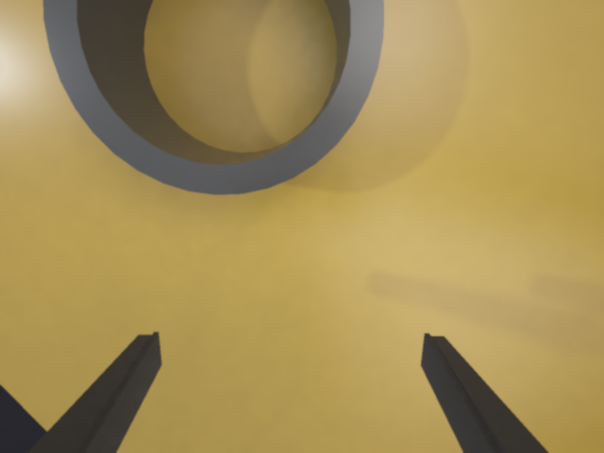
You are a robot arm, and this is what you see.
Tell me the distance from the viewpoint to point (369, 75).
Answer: 11.4 centimetres
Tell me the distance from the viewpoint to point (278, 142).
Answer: 16.6 centimetres
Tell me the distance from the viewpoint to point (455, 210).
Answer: 17.3 centimetres
